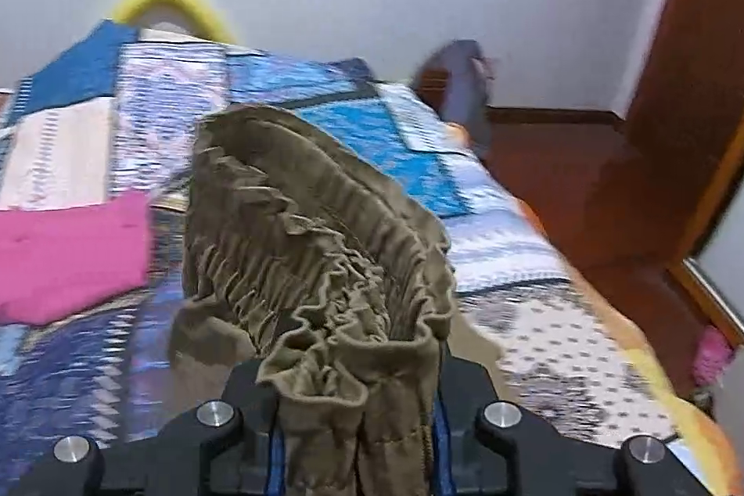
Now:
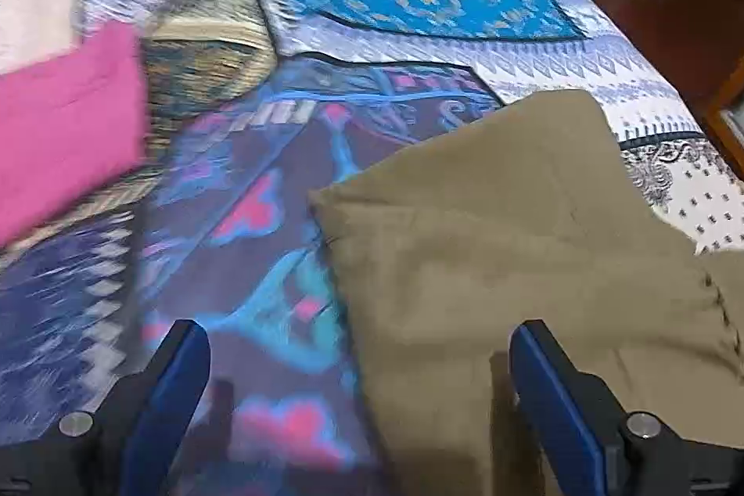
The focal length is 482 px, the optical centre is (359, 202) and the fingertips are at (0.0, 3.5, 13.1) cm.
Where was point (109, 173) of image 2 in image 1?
[122, 288]
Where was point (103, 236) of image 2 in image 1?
[114, 322]
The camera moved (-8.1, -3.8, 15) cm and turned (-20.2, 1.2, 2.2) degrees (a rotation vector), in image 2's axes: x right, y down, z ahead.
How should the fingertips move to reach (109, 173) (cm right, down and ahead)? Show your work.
In image 1: (122, 288)
Lens distortion: too large to triangulate
Depth ≈ 24.1 cm
Right of the camera ≈ -13.9 cm
Down from the camera ≈ -1.6 cm
Offset = (right, down, depth) − fingertips = (-13.9, -1.6, 24.1) − (0.0, 3.5, 13.1) = (-13.9, -5.1, 11.0) cm
Would closing now pinch that exact spot? no
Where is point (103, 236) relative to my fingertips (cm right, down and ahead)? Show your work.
In image 1: (114, 322)
Lens distortion: too large to triangulate
Depth ≈ 19.4 cm
Right of the camera ≈ -11.5 cm
Down from the camera ≈ 1.5 cm
Offset = (right, down, depth) − fingertips = (-11.5, 1.5, 19.4) − (0.0, 3.5, 13.1) = (-11.5, -2.0, 6.3) cm
Would closing now pinch that exact spot? no
